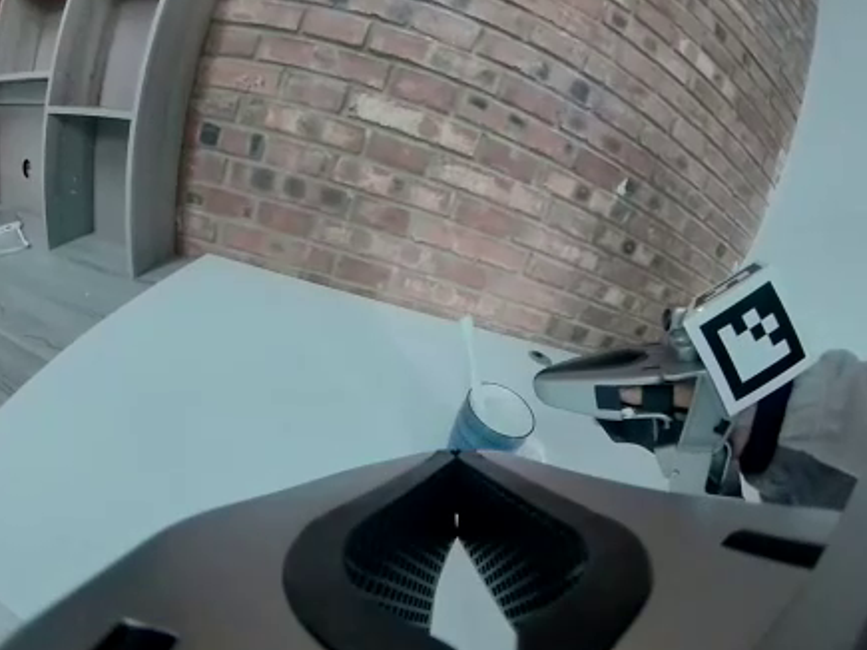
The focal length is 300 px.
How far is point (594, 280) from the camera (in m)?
0.643
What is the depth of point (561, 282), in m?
0.634
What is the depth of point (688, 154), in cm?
52.5
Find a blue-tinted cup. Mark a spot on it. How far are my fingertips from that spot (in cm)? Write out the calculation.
Where the fingertips would meet: at (475, 449), depth ~ 11.0 cm
Blue-tinted cup: at (507, 421), depth ~ 28.0 cm
Ahead = object depth - fingertip depth = 28.0 - 11.0 = 17.0 cm
Right of the fingertips ~ 4.3 cm
Down from the fingertips ~ 5.4 cm
Distance = sqrt(ahead**2 + right**2 + down**2) = sqrt(17.0**2 + 4.3**2 + 5.4**2) = 18.3 cm
